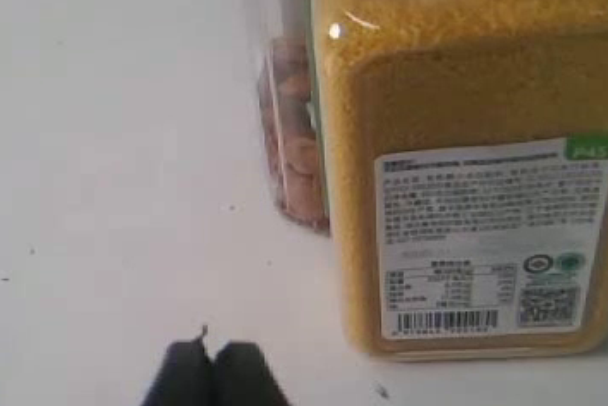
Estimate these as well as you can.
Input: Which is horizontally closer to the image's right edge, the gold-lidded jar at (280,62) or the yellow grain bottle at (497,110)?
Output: The yellow grain bottle.
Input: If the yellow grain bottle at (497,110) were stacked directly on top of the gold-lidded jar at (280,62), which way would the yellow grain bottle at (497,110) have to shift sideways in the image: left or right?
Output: Left.
